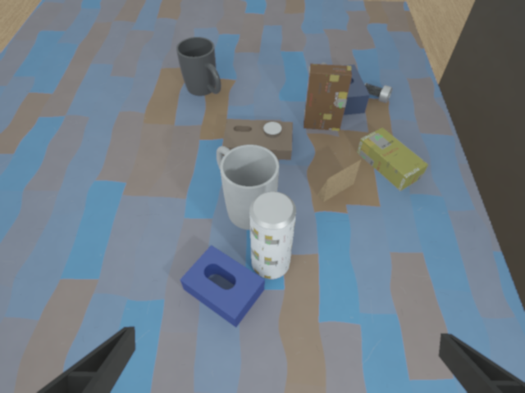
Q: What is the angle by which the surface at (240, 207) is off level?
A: 89 degrees
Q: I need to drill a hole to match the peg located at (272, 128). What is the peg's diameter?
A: 3 centimetres
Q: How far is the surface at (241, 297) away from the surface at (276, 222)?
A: 12 centimetres
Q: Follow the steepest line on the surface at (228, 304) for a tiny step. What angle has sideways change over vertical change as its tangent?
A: 90 degrees
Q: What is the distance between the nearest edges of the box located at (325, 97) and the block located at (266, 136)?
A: 2 centimetres
